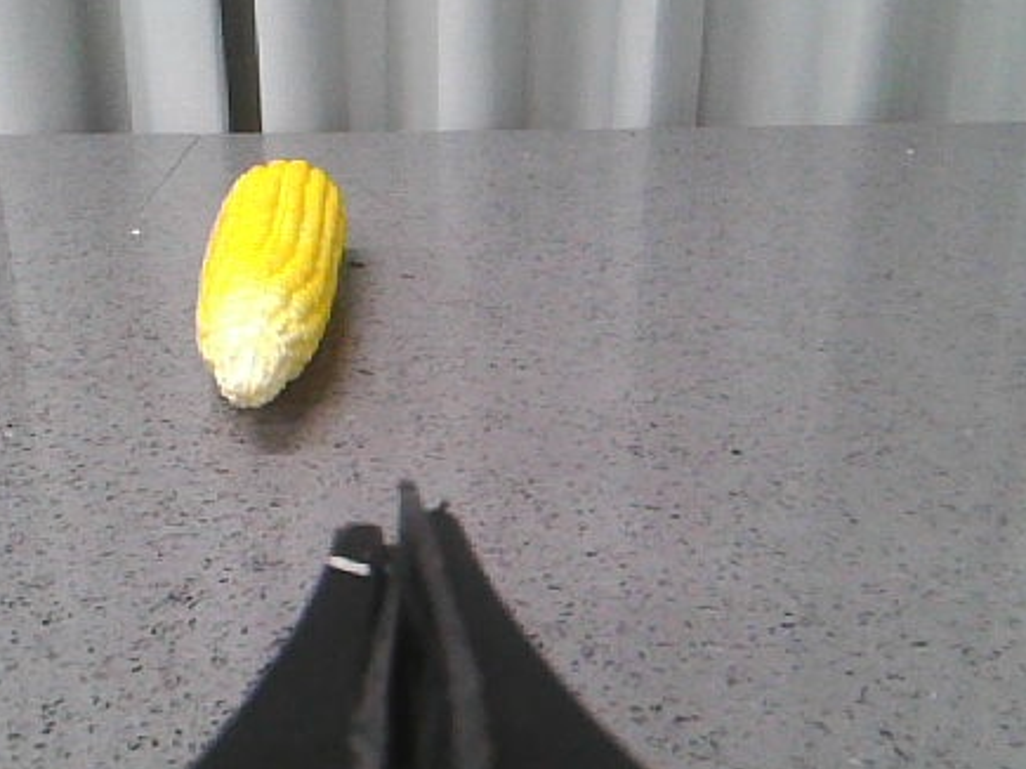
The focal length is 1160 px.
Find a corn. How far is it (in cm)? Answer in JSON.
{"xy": [272, 277], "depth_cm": 37.6}
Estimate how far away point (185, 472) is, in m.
0.340
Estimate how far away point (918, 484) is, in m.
0.326
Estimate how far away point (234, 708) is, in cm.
24.8
